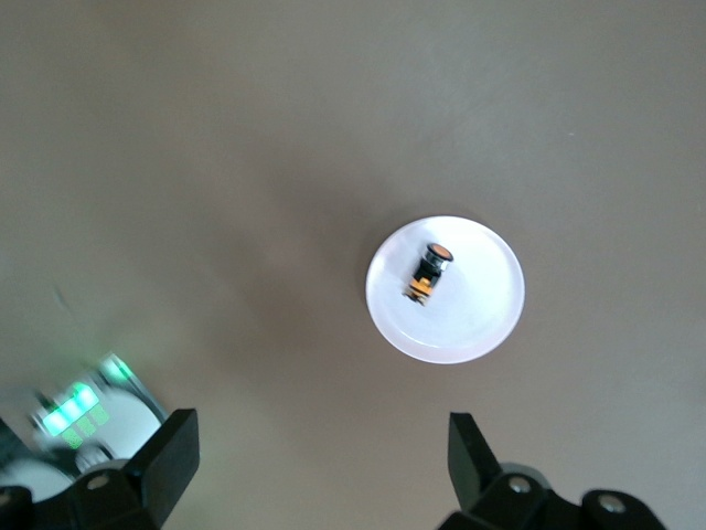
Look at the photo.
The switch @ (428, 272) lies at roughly 485 millimeters from the camera.
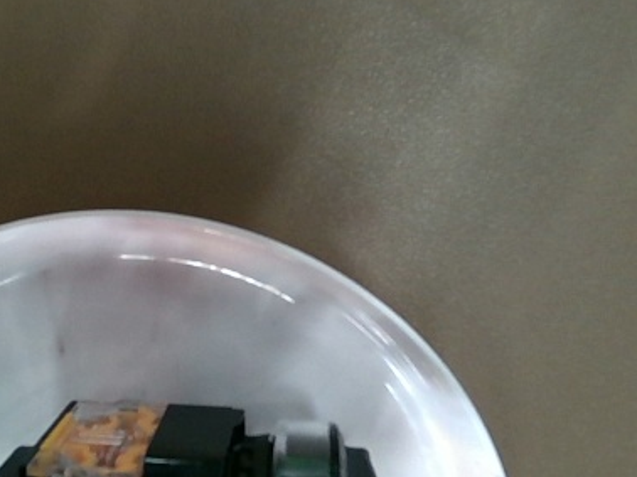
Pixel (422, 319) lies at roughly 168 millimeters from the camera.
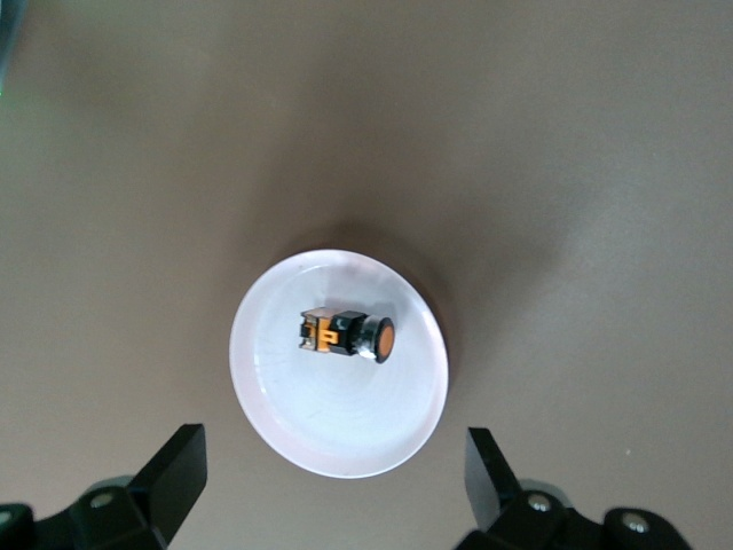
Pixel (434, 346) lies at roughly 336 millimeters from the camera.
